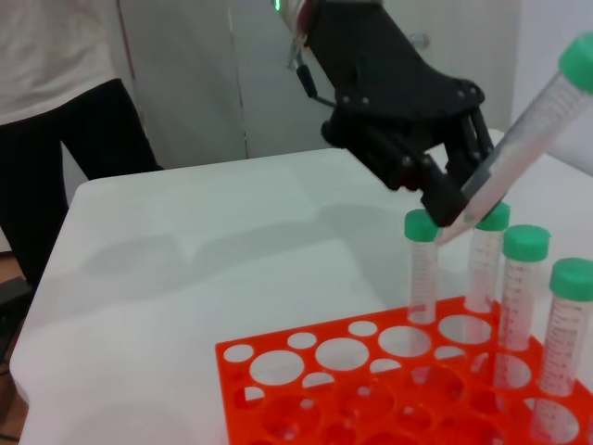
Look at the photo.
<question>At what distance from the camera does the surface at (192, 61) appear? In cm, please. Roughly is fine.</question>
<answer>199</answer>
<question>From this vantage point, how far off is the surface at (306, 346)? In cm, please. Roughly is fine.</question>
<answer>34</answer>
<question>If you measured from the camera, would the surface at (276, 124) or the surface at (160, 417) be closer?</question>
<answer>surface at (160, 417)</answer>
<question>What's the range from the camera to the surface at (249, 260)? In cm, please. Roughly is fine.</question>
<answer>55</answer>
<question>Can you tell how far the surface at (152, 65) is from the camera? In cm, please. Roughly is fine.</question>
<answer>198</answer>
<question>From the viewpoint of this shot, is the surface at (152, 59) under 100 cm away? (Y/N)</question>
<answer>N</answer>
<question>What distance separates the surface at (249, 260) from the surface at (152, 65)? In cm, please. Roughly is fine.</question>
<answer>161</answer>
